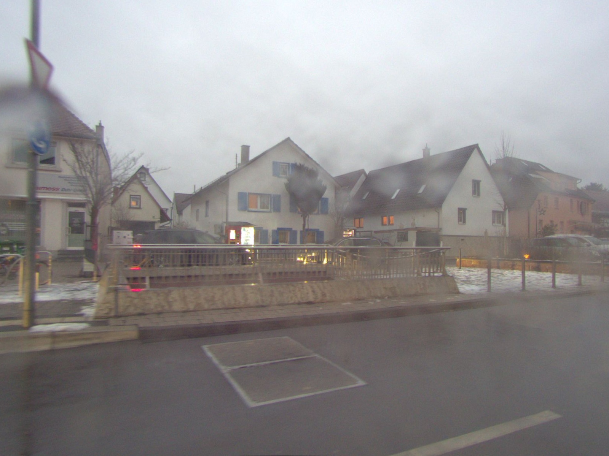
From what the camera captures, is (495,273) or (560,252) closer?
(495,273)

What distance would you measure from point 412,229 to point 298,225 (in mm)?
9742

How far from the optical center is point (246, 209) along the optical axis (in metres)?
24.4

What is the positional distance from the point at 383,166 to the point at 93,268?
3695 cm

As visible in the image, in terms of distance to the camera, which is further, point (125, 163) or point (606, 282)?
point (125, 163)

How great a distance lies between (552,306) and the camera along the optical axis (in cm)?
791

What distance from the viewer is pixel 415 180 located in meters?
36.0

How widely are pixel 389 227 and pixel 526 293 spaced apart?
2303 cm

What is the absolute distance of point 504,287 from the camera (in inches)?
408

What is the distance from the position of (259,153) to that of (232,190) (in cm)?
302

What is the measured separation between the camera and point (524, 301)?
28.2ft

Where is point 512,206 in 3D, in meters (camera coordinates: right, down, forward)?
(23.09, -2.30, 43.06)

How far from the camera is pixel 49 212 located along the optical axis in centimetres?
1849

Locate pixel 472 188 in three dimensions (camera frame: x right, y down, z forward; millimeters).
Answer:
(14491, -3295, 33396)

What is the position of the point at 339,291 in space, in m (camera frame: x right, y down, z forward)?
(0.70, 1.22, 7.56)

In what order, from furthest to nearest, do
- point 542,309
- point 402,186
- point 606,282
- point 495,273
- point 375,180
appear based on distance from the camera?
point 375,180
point 402,186
point 495,273
point 606,282
point 542,309

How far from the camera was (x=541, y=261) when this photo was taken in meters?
16.1

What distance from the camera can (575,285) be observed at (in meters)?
11.0

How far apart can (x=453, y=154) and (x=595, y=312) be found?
29.0 metres

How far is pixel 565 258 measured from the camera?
15.3m

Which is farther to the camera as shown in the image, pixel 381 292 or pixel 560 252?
pixel 560 252

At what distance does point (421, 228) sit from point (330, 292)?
2709 cm

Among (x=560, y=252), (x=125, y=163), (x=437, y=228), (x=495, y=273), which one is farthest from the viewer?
(x=437, y=228)
